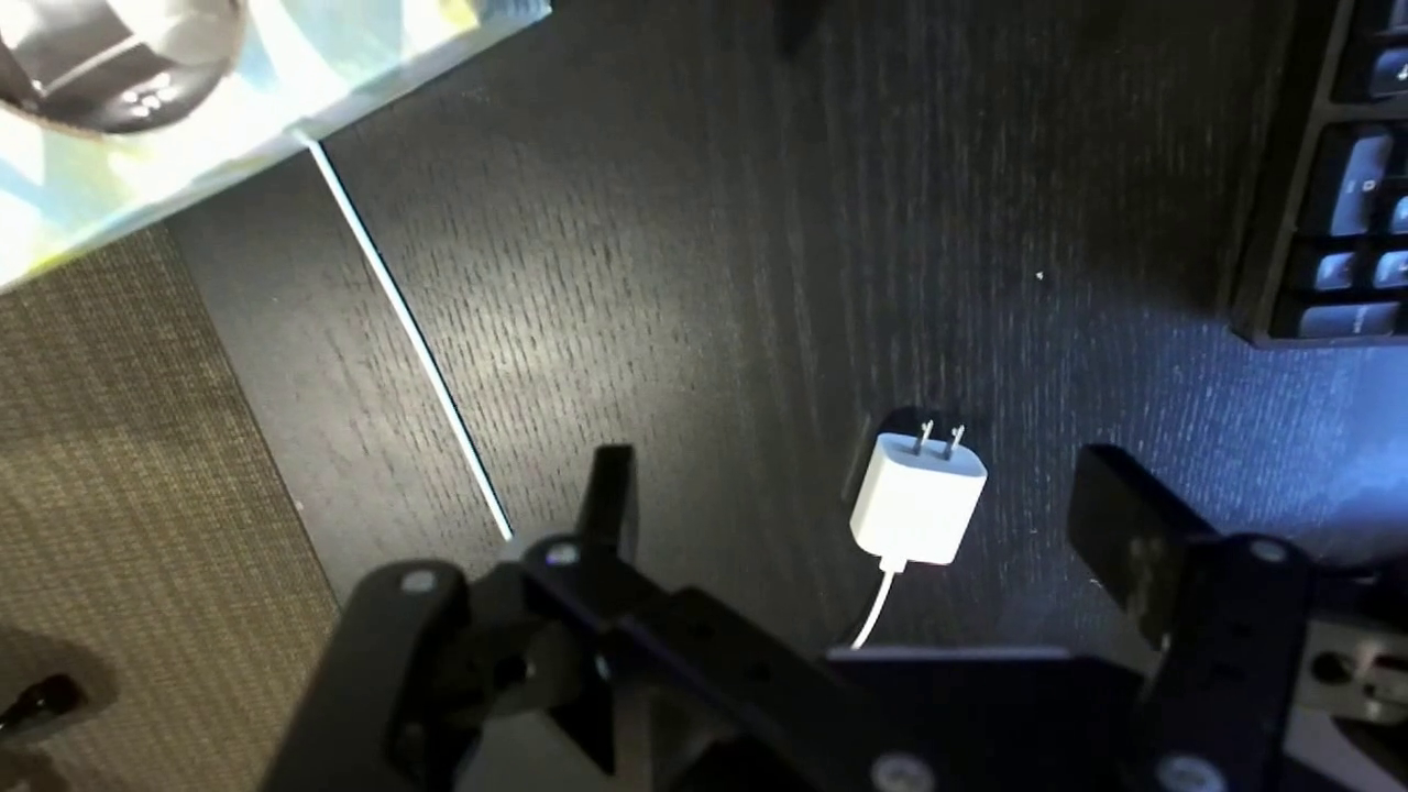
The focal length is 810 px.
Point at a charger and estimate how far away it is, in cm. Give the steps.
Position in the image: (926, 474)
Endpoints: (851, 518), (956, 553)
Apparent span = sqrt((956 - 851)**2 + (553 - 518)**2) = 111 px
Actual span ~ 4.6 cm
Depth = focal length * actual span / apparent span = 810 * 4.6 / 111 = 33.6 cm
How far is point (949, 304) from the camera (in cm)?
31.5
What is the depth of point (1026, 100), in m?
0.284
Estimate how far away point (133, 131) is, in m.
0.149
